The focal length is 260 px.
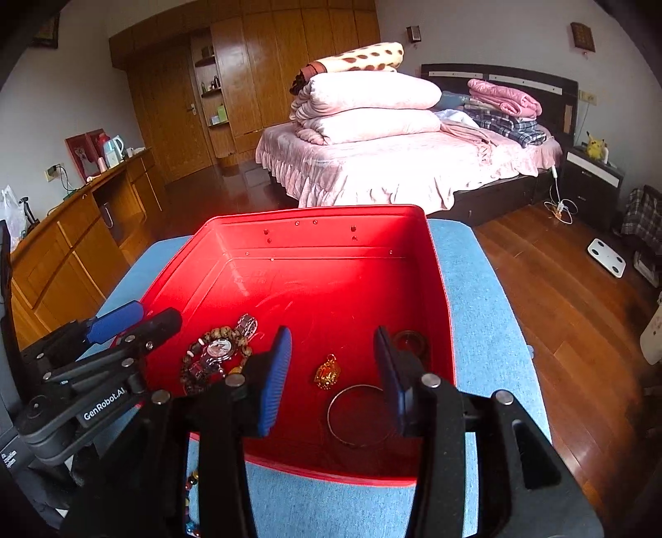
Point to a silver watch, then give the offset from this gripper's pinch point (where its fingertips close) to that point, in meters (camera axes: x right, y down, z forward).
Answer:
(217, 349), offset (-0.105, 0.034, 0.078)

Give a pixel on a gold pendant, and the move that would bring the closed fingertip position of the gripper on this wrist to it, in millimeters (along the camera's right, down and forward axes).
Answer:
(327,371), offset (-5, 41, 58)

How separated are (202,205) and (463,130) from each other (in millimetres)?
2181

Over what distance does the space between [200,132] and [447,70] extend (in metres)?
3.31

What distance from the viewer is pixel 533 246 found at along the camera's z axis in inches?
40.62

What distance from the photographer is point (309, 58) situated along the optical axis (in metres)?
2.44

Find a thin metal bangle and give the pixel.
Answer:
(359, 414)

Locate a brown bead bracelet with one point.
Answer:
(195,375)

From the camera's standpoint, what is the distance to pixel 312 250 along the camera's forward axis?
0.980 ft

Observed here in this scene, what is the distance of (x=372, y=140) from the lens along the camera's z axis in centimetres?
98.1

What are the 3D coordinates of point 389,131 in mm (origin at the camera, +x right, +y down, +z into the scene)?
(251, -618, 983)

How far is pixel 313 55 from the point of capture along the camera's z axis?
2.43m

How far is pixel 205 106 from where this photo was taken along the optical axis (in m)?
2.54

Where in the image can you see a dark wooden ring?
[411, 342]

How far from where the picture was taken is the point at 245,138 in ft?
9.30

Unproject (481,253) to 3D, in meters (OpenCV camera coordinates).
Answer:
(0.189, -0.023, 0.282)

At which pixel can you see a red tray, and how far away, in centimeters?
[331,265], 29.5 centimeters

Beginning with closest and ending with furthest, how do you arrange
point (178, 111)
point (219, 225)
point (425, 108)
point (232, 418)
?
1. point (232, 418)
2. point (219, 225)
3. point (425, 108)
4. point (178, 111)

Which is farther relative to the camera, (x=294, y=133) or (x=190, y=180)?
(x=190, y=180)

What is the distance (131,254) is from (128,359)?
1552 millimetres

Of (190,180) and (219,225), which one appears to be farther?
(190,180)

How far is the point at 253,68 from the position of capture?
90.39 inches

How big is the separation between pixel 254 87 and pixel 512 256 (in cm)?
323.4
